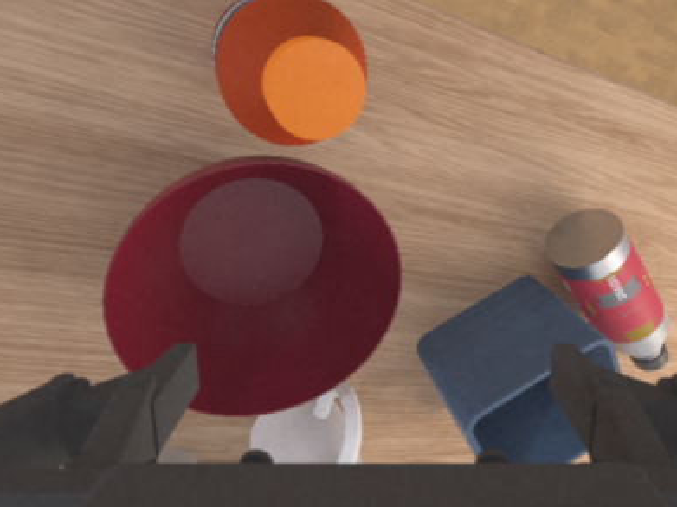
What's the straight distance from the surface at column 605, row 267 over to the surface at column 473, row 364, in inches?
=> 4.3 inches.
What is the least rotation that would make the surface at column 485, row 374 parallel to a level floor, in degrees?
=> 90°.
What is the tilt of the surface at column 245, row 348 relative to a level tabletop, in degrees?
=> 61°.
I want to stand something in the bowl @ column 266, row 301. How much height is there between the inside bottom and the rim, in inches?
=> 2.6 inches.
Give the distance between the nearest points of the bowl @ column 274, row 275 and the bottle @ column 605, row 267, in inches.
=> 5.4 inches.
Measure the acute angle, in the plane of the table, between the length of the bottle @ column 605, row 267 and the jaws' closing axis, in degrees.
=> 54°.
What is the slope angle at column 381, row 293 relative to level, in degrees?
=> 78°.
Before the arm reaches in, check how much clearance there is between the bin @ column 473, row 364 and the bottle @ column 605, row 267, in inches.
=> 0.4 inches.
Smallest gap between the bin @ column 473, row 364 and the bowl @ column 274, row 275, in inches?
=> 3.2 inches.
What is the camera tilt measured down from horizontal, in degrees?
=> 60°.
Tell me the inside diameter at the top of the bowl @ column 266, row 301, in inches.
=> 5.5 inches.
